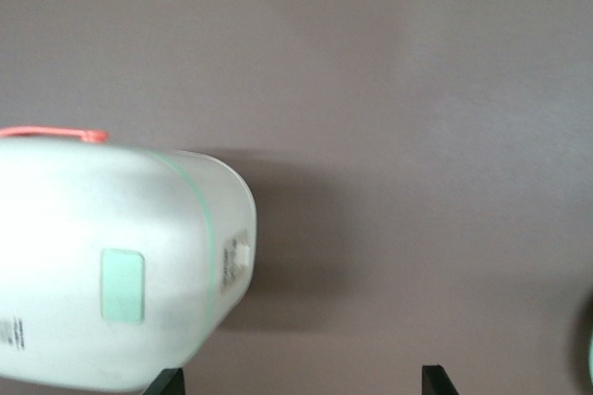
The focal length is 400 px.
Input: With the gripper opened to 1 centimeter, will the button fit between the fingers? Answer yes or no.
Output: No.
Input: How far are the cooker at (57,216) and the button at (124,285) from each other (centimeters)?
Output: About 5.5 centimeters.
